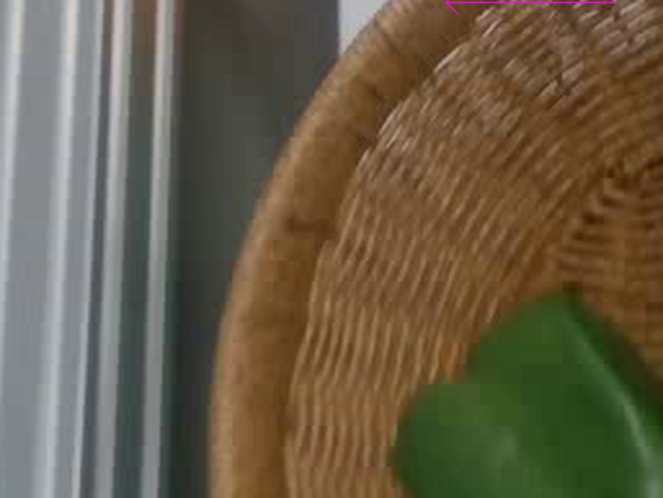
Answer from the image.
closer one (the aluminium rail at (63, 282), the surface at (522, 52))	surface at (522, 52)
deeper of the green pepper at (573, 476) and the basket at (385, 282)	basket
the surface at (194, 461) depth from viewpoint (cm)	66
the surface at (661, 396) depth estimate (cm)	36
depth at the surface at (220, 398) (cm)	40
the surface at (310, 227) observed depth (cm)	41
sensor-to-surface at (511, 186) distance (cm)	43
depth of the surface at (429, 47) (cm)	41
